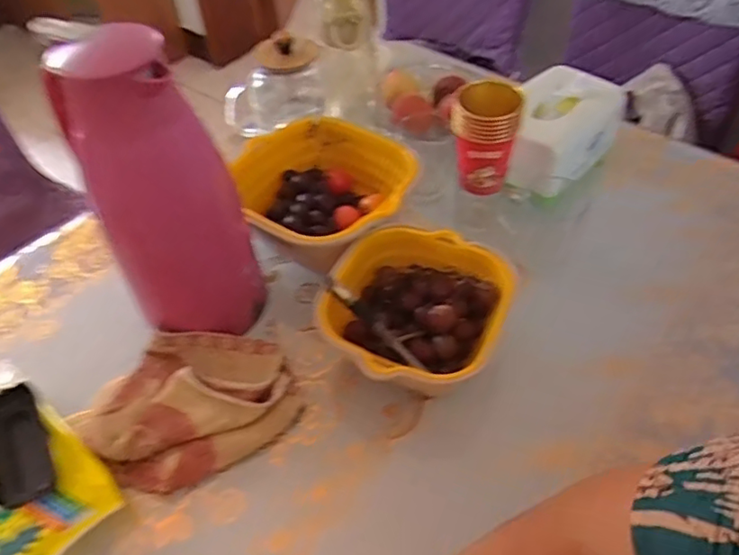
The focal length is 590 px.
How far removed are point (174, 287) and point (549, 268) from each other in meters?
0.42

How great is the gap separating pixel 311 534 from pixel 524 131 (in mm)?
498

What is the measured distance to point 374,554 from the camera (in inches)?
19.69

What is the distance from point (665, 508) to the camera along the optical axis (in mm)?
319

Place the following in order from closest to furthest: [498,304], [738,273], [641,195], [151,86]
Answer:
[151,86], [498,304], [738,273], [641,195]

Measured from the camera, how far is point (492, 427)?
56.9cm

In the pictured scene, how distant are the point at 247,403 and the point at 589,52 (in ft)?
3.51

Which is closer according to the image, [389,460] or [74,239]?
[389,460]

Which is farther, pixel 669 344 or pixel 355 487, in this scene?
pixel 669 344

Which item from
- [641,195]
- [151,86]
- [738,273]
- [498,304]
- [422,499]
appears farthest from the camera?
[641,195]

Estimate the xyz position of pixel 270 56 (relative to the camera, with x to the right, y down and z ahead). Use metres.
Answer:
(-0.134, -0.300, 0.805)

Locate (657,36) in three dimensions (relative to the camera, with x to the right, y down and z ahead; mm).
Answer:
(568, -475, 1170)

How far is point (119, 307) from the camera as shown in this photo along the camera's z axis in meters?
0.68

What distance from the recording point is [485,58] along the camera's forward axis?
4.834 feet

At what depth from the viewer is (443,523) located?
0.52m

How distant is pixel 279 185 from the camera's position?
2.553 feet

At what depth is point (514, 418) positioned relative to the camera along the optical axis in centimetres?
57.3

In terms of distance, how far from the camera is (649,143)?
2.593 ft

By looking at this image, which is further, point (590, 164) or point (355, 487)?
point (590, 164)

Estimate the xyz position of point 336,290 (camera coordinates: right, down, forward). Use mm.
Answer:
(-32, 13, 574)

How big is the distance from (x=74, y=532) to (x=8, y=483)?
66 mm

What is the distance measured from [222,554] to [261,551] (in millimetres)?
32

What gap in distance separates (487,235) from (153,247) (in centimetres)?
39.9
